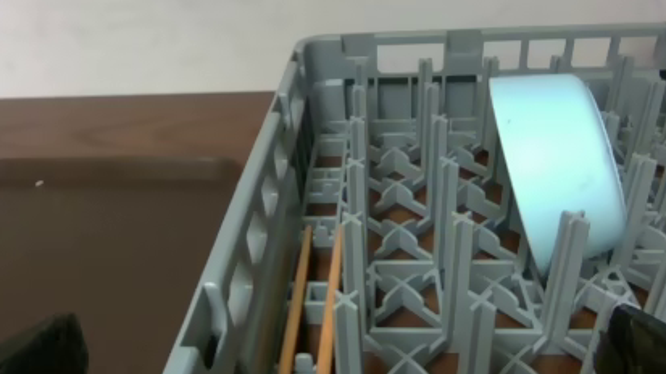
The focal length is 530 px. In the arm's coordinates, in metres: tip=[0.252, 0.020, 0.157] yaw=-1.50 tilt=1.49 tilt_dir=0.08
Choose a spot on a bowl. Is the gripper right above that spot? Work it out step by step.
Bowl: pixel (557, 157)
Where the gripper would land: below the image
Offset right in the image ≈ 0.107 m
Offset up in the image ≈ 0.169 m
Image right, in the arm's axes = (cos(yaw), sin(yaw)) = (cos(-1.50), sin(-1.50)) = (0.071, -0.997)
Image up, in the arm's axes = (-sin(yaw), cos(yaw)) = (0.997, 0.071)
Move = offset right × image right + offset up × image up = 0.107 × (0.071, -0.997) + 0.169 × (0.997, 0.071) = (0.176, -0.095) m
New position = tip + move = (0.252, 0.020) + (0.176, -0.095) = (0.428, -0.075) m
Length of the move = √(0.176² + (-0.095)²) = 0.200 m
Lined up (within 0.02 m)? 0.200 ≥ 0.02, so no
